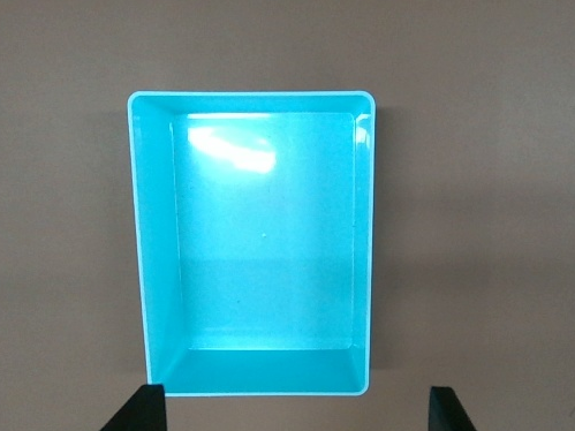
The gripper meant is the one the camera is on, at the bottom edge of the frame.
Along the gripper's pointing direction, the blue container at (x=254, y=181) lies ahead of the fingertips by thirty-nine centimetres.
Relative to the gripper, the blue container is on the left.
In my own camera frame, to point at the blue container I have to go up.
